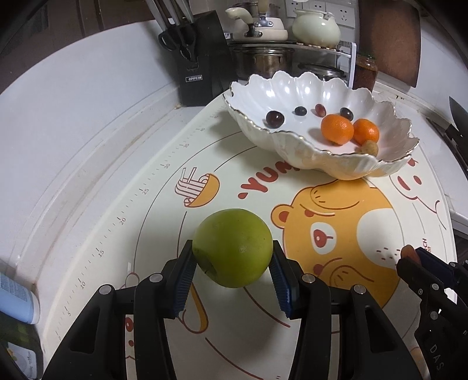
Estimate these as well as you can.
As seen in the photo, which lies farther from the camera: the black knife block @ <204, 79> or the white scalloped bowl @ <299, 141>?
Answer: The black knife block.
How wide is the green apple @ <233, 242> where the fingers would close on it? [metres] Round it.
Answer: 0.04 metres.
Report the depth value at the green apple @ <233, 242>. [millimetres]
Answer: 90 millimetres.
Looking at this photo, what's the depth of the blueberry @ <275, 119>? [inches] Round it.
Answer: 10 inches.
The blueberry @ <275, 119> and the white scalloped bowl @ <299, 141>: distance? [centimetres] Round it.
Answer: 13 centimetres.
